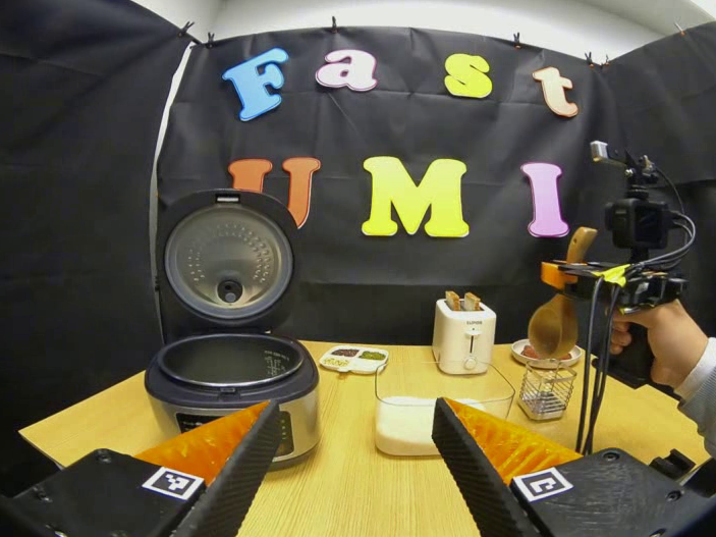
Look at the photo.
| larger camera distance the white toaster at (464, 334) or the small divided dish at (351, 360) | The small divided dish. |
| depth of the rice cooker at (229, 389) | 307 millimeters. |
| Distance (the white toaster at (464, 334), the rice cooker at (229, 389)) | 488 millimeters. |
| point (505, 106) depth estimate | 907 millimeters. |
